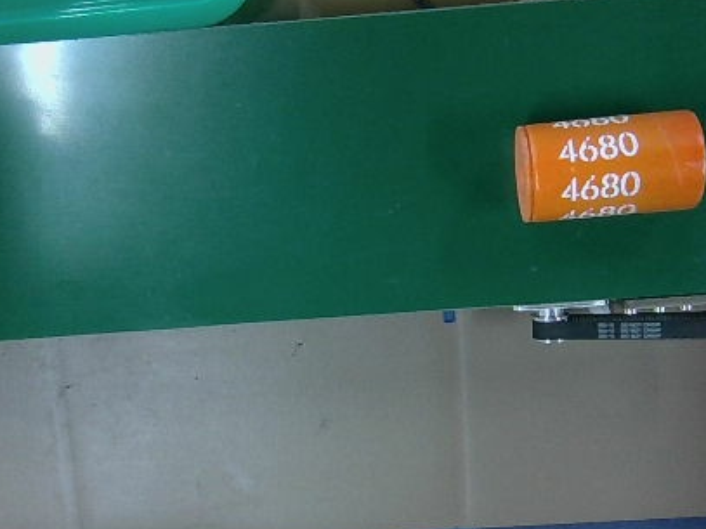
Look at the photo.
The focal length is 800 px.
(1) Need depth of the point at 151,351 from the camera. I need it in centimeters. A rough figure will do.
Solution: 50
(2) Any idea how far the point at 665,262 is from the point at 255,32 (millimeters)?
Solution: 234
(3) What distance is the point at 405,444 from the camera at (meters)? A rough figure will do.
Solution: 0.49
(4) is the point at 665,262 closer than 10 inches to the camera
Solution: No
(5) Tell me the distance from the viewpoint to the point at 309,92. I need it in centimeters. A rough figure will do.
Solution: 40
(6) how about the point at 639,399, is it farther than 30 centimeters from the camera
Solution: Yes
